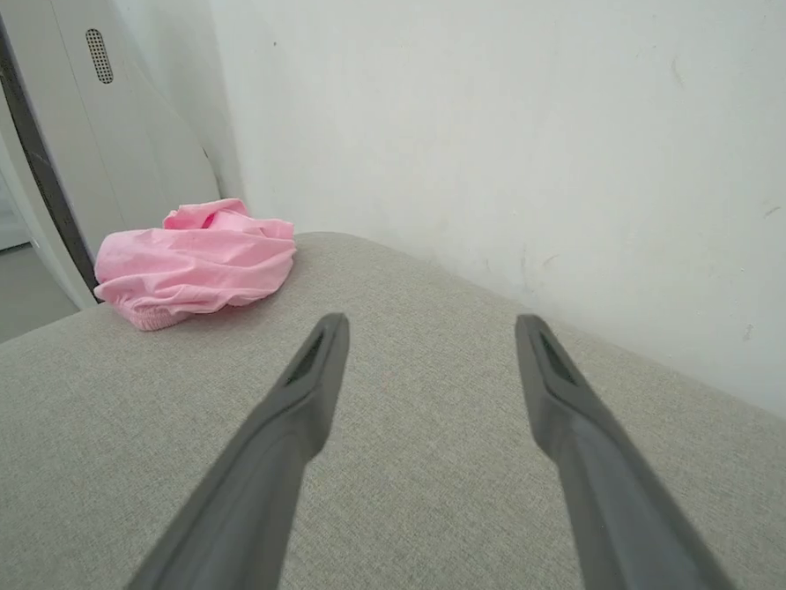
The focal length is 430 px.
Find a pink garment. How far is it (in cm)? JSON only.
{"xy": [192, 266], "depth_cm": 36.7}
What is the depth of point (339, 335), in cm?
10.2
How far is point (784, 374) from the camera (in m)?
0.443
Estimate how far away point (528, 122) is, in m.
0.513
